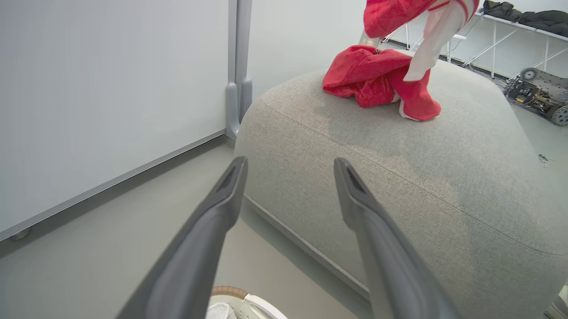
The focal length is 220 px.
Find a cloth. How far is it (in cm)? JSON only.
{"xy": [367, 70], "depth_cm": 34.8}
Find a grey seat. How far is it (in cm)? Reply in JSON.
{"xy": [448, 169], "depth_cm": 29.7}
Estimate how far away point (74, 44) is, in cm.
33.8
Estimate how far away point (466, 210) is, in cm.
26.9
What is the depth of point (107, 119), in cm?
43.7
